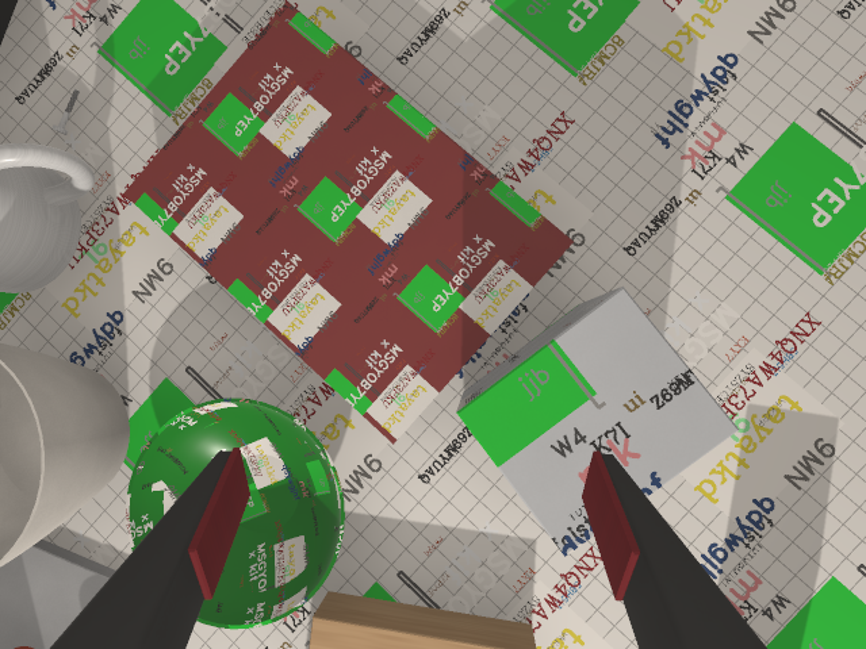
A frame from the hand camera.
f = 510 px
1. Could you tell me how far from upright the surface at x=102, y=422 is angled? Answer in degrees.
~14°.
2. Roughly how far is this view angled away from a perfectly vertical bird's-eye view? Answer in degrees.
~6°.
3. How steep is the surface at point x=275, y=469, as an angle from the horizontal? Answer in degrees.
~0°.
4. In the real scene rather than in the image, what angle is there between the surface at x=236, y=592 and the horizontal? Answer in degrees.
~46°.
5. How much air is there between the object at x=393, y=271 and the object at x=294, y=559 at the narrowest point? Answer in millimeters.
~22 mm.
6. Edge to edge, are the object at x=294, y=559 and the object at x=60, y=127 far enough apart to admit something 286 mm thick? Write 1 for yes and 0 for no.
0
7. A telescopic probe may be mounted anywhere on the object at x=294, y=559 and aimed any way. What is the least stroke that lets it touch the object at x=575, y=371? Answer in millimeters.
~68 mm.
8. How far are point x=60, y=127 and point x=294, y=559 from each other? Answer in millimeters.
~272 mm.
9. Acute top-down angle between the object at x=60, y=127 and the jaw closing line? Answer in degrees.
~67°.
